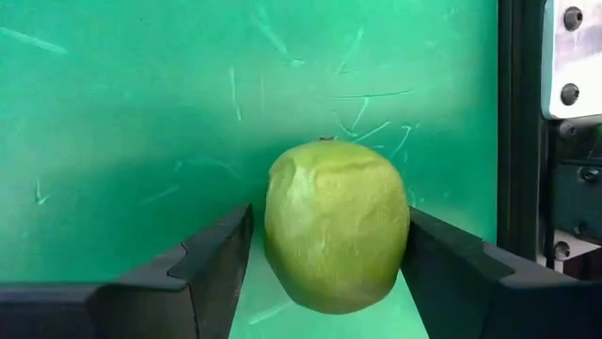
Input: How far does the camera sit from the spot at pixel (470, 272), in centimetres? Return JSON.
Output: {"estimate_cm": 6.6}
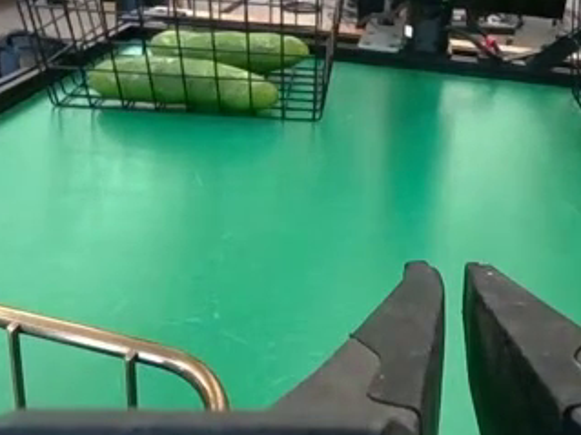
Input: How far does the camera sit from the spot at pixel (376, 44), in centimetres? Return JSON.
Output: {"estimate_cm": 74.3}
